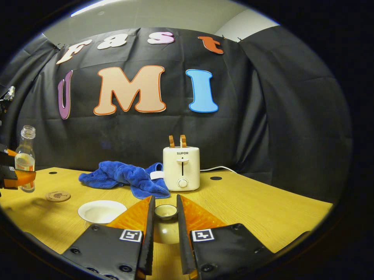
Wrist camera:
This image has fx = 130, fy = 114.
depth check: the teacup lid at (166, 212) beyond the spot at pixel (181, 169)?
Nope
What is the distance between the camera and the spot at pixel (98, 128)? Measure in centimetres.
53.6 centimetres
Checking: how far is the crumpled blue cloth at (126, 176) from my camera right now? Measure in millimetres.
394 millimetres
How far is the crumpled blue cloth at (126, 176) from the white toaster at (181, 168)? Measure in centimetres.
20.4 centimetres
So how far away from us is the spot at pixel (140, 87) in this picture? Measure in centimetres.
58.2 centimetres
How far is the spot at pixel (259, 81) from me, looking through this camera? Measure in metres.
0.660 metres
